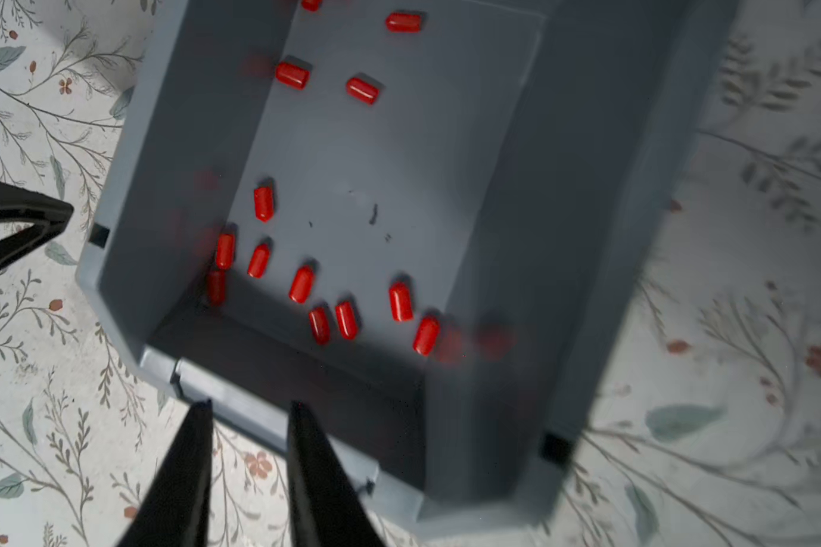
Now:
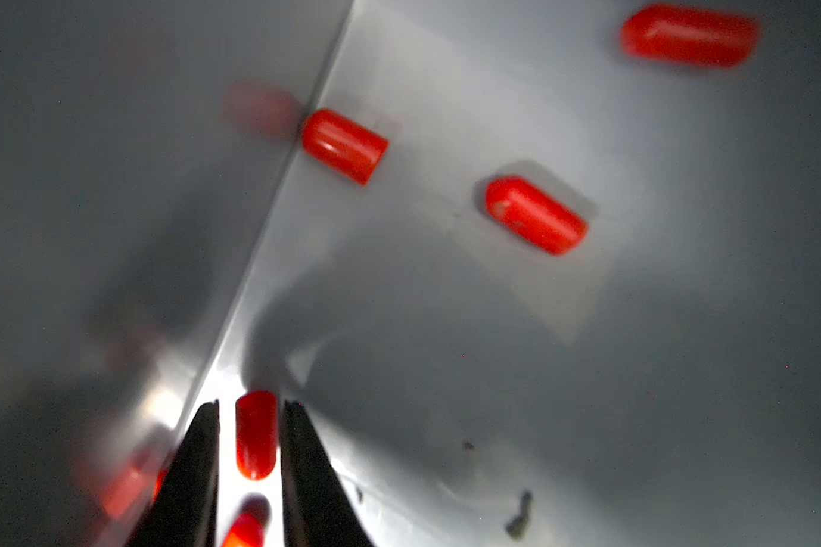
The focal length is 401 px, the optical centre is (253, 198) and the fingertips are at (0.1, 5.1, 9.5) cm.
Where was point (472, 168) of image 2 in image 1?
[340, 76]
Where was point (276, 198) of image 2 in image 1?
[266, 99]
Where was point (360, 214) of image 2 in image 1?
[301, 100]
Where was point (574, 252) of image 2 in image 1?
[376, 101]
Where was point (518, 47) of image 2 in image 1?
[352, 31]
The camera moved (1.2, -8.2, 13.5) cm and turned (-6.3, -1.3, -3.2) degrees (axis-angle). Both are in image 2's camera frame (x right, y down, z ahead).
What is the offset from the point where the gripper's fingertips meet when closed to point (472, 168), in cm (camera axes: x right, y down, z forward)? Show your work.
Match in image 1: (340, 76)
Lens distortion: small, but non-square pixels can throw off triangulation
Depth ~ 8.9 cm
Right of the camera = (x - centre x) * depth / focal length = (472 - 253) * 8.9 / 401 = 4.9 cm
Down from the camera = (y - centre y) * depth / focal length = (168 - 198) * 8.9 / 401 = -0.7 cm
Offset = (right, down, depth) - fingertips = (4.9, -0.7, 8.9) - (0.1, 5.1, 9.5) = (4.8, -5.8, -0.6) cm
If I closed now, would that point be between the fingertips? no
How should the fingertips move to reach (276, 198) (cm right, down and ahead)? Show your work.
Match in image 1: (266, 99)
Lens distortion: small, but non-square pixels can throw off triangulation
Depth ~ 10.0 cm
Right of the camera = (x - centre x) * depth / focal length = (276 - 253) * 10.0 / 401 = 0.6 cm
Down from the camera = (y - centre y) * depth / focal length = (198 - 198) * 10.0 / 401 = 0.0 cm
Offset = (right, down, depth) - fingertips = (0.6, 0.0, 10.0) - (0.1, 5.1, 9.5) = (0.5, -5.1, 0.5) cm
If I closed now, would that point be between the fingertips? no
